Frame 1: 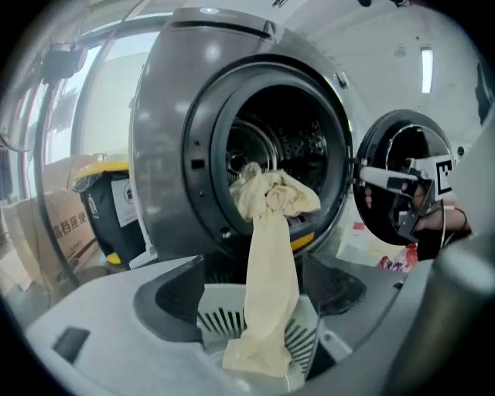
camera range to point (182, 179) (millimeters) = 132
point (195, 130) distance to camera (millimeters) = 134
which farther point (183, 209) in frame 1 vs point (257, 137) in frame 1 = point (257, 137) in frame 1
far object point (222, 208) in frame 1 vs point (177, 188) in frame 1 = point (222, 208) in frame 1
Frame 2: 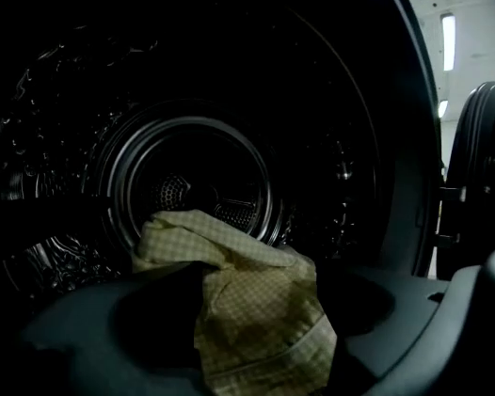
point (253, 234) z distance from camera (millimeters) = 499
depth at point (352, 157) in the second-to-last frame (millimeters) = 295
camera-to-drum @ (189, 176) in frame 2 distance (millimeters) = 407
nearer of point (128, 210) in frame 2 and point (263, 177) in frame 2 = point (128, 210) in frame 2
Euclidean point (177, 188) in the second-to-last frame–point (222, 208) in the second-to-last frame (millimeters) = 69
